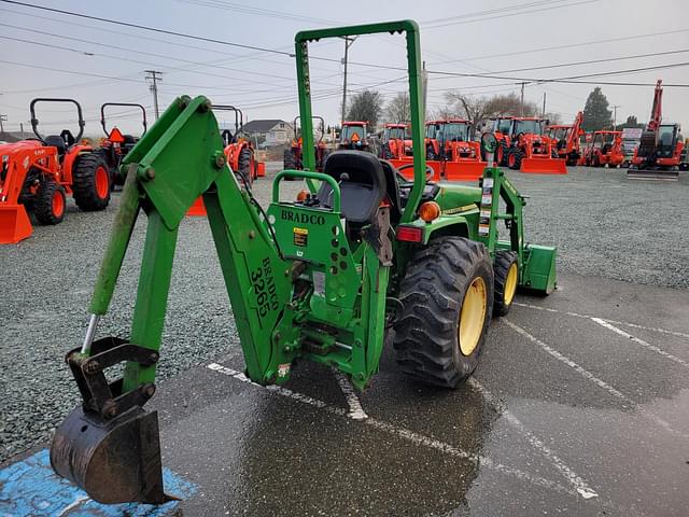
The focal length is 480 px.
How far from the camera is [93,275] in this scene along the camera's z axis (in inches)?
242

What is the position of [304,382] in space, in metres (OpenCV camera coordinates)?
(-0.30, 0.94, 3.60)

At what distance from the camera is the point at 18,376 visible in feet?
11.5

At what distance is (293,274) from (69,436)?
4.67 feet

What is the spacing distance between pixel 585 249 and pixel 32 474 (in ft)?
26.7

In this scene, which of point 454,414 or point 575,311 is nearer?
point 454,414

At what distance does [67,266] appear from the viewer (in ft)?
21.5

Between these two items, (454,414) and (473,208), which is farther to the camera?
(473,208)

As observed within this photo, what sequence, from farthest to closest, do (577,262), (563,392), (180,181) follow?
(577,262) → (563,392) → (180,181)

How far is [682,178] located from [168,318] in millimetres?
24579

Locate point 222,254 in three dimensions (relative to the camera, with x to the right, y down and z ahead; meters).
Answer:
(-0.64, -0.02, 2.49)

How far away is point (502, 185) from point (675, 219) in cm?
852

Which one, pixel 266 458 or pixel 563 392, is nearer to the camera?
pixel 266 458

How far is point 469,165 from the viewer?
1923 cm

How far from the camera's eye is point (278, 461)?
273 cm

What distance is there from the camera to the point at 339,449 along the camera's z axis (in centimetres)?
283

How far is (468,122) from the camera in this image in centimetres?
2253

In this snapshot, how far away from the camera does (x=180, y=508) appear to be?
7.72 ft

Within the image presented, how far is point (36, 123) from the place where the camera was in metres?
9.88

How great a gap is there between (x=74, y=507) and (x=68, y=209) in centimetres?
1064

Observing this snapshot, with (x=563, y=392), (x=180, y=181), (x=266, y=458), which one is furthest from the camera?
(x=563, y=392)

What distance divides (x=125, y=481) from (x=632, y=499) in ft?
8.05

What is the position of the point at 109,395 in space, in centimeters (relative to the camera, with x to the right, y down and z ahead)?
(-94, 55, 190)
